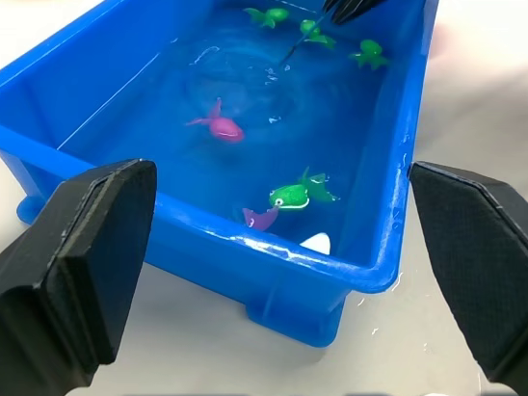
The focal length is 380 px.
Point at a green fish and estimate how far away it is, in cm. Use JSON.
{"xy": [371, 55], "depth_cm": 33.3}
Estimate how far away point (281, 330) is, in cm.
18.4
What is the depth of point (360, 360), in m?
0.182
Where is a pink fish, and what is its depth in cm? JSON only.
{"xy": [223, 127], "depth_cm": 24.5}
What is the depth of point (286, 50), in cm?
32.2
